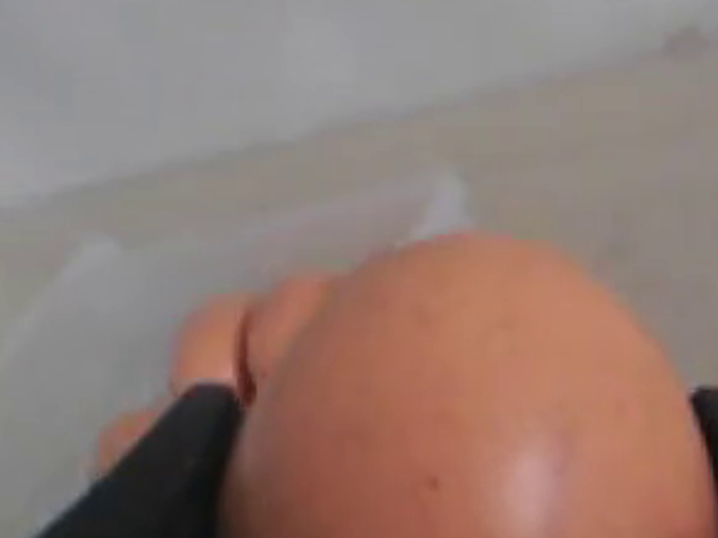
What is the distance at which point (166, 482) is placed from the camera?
98 millimetres

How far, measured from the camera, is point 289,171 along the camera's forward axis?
663 millimetres

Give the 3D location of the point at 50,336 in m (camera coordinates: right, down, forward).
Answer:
(-0.131, 0.028, 0.541)

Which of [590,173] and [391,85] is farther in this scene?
[391,85]

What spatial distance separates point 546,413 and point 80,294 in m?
0.474

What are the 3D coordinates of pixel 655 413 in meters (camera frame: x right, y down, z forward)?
(0.025, 0.012, 0.103)

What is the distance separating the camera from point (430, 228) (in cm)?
38.1

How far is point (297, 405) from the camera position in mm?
106

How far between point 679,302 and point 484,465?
28.8cm

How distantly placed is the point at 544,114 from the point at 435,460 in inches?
17.12

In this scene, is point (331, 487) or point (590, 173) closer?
point (331, 487)

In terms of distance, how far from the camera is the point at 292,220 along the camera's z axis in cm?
45.8

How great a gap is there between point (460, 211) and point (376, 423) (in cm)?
29.6

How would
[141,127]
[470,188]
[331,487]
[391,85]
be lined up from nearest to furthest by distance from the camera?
[331,487]
[470,188]
[391,85]
[141,127]

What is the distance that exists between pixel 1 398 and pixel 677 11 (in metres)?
0.318

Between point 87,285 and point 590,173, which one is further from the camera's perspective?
point 87,285

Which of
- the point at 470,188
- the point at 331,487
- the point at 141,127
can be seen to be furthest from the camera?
the point at 141,127

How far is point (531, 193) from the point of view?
477 millimetres

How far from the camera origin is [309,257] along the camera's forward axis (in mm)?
469

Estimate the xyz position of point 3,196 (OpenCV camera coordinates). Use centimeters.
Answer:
(-26.5, -5.6, 94.4)

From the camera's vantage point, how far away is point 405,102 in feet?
2.004

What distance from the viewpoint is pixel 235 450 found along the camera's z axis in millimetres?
108

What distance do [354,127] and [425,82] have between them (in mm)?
69
